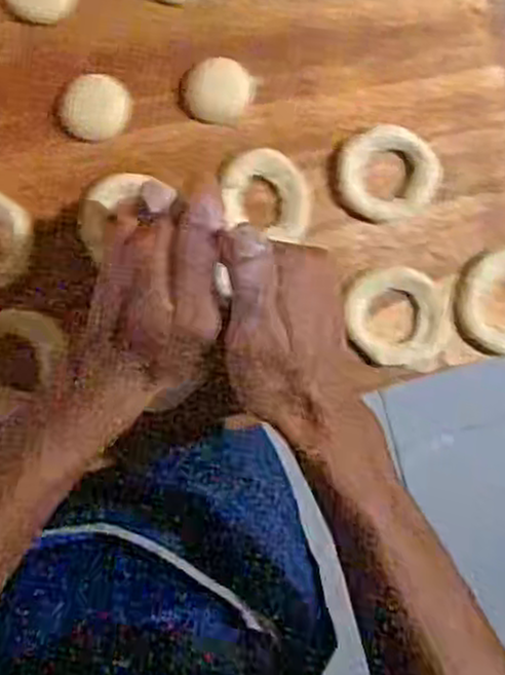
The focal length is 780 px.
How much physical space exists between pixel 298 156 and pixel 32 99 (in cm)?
17.2

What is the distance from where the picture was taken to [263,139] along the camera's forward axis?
48.2 cm

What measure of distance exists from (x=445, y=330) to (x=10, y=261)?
0.273 m

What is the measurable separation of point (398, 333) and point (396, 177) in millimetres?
97

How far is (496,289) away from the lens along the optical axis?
20.01 inches

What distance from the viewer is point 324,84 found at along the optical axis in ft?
1.626

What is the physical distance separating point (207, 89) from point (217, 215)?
0.080 meters

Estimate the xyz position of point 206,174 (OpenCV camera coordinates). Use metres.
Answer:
(-0.028, -0.104, 0.481)

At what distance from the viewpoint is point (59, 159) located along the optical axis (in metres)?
0.464

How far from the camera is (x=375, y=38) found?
0.492 metres

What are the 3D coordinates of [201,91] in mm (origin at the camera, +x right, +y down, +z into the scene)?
(-31, -155, 472)

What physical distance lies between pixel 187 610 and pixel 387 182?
281 mm

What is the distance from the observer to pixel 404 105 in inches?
19.61

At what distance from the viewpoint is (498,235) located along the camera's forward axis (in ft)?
1.679

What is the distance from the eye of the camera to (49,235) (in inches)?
18.36

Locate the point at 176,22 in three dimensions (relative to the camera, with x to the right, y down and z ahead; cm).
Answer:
(-4.7, -19.9, 46.3)

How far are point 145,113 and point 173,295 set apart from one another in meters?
0.164

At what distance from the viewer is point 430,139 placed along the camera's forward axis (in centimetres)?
49.9
